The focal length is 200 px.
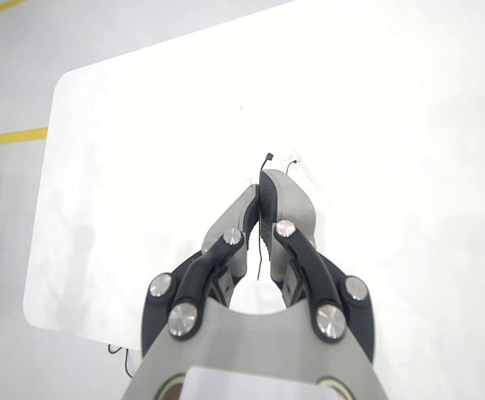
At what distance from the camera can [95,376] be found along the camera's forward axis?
4.384 feet

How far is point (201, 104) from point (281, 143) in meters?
0.17

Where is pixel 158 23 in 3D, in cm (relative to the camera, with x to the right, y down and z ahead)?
(-60.4, -127.8, 134.4)

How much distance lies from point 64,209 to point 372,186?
608 mm

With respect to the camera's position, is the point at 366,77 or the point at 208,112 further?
the point at 208,112

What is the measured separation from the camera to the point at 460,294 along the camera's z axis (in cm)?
21.8

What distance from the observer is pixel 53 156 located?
493mm

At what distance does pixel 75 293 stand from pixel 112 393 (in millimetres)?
1301

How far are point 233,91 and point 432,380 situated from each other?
1.585ft

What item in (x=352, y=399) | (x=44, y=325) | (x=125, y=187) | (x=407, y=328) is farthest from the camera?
(x=44, y=325)

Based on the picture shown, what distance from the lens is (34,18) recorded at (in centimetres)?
188.2

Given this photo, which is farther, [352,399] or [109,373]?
[109,373]

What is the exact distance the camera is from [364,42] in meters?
0.26

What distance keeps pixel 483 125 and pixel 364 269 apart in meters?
0.23

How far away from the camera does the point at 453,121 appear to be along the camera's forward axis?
217mm

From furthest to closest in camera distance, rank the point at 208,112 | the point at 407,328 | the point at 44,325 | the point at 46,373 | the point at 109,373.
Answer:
1. the point at 46,373
2. the point at 109,373
3. the point at 44,325
4. the point at 208,112
5. the point at 407,328

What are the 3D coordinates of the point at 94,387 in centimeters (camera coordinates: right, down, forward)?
(-86.4, 109.9, 133.2)

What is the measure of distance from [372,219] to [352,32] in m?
0.28

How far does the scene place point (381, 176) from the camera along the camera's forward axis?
0.814 ft

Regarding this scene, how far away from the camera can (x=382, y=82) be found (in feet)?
0.81

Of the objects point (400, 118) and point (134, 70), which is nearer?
point (400, 118)

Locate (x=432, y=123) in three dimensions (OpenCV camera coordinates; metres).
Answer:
(0.250, -0.101, 0.225)

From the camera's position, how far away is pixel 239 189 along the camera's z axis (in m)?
0.32
